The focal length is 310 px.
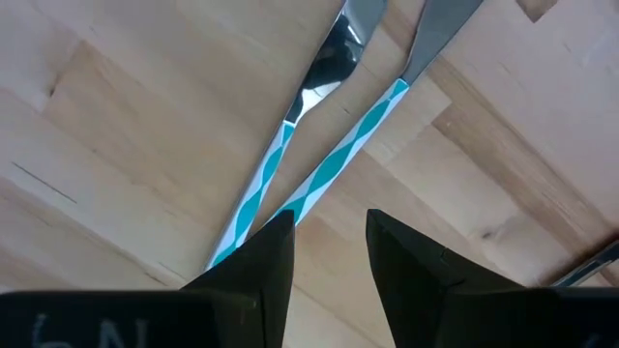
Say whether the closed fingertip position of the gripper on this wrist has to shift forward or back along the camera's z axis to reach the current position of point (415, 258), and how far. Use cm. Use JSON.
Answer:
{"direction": "back", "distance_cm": 3.8}

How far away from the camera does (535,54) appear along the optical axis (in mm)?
138

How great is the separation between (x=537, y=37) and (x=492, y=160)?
0.191 feet

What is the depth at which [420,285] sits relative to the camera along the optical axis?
0.230 ft

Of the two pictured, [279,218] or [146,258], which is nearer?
[279,218]

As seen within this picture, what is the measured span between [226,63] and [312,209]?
85 mm

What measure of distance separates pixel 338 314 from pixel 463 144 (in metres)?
0.13

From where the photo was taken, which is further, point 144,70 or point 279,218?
point 144,70

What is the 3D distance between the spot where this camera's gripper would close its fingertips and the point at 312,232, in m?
0.07

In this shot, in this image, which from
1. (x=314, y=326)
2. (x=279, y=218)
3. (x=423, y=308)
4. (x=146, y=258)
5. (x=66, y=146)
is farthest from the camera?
(x=314, y=326)

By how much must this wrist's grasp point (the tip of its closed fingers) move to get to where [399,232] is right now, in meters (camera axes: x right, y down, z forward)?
(0.015, -0.002, -0.023)

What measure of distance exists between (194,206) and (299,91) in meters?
0.08

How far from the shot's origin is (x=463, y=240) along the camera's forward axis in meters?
0.18

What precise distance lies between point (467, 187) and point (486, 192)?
11mm

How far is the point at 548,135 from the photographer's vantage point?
0.501ft

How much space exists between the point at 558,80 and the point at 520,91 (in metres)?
0.02

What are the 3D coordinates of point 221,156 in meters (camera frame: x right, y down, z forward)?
(-0.042, -0.008, 0.158)

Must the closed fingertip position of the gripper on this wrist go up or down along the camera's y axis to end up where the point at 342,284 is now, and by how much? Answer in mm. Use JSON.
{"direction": "down", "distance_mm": 50}

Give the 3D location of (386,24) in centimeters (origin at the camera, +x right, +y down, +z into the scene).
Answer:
(3.4, -6.3, 13.3)

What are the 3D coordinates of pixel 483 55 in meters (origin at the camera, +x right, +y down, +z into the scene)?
(0.079, -0.052, 0.138)

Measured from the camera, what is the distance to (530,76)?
0.14m

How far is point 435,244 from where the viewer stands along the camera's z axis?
0.08 metres

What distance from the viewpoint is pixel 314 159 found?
15.9 cm

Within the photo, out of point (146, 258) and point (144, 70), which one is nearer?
point (144, 70)

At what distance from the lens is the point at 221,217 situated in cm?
17.3

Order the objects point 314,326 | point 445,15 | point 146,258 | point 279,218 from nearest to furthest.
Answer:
point 279,218
point 445,15
point 146,258
point 314,326

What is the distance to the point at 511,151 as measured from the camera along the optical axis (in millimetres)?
156
